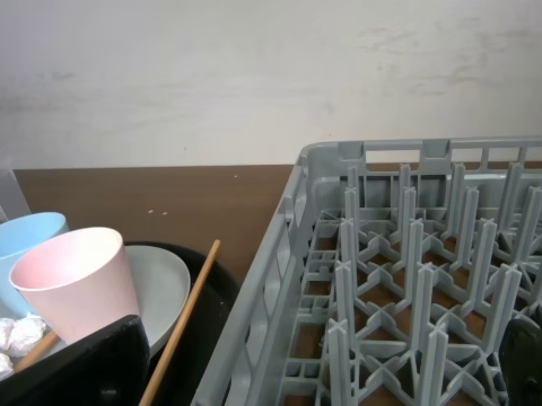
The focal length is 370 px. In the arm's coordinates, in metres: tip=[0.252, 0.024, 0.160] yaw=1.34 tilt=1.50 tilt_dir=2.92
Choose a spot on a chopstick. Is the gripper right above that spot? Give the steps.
Chopstick: pixel (165, 360)
Going straight down, the gripper lands: below the image
Error right in the image ≈ -0.131 m
Error up in the image ≈ 0.119 m
Image right, in the arm's axes = (cos(yaw), sin(yaw)) = (cos(1.34), sin(1.34)) = (0.229, 0.973)
Image up, in the arm's axes = (-sin(yaw), cos(yaw)) = (-0.973, 0.229)
Move = error right × image right + error up × image up = -0.131 × (0.229, 0.973) + 0.119 × (-0.973, 0.229) = (-0.146, -0.100) m
Goal = tip + move = (0.252, 0.024) + (-0.146, -0.100) = (0.106, -0.076) m
Distance to move = √((-0.146)² + (-0.100)²) = 0.177 m
Lined up (within 0.02 m)? 0.177 ≥ 0.02, so no
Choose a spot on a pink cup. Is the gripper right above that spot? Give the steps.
Pink cup: pixel (71, 305)
Going straight down, the gripper lands: below the image
Error right in the image ≈ -0.189 m
Error up in the image ≈ 0.127 m
Image right, in the arm's axes = (cos(yaw), sin(yaw)) = (cos(1.34), sin(1.34)) = (0.229, 0.973)
Image up, in the arm's axes = (-sin(yaw), cos(yaw)) = (-0.973, 0.229)
Move = error right × image right + error up × image up = -0.189 × (0.229, 0.973) + 0.127 × (-0.973, 0.229) = (-0.167, -0.155) m
Goal = tip + move = (0.252, 0.024) + (-0.167, -0.155) = (0.085, -0.131) m
Distance to move = √((-0.167)² + (-0.155)²) = 0.228 m
Lined up (within 0.02 m)? 0.228 ≥ 0.02, so no
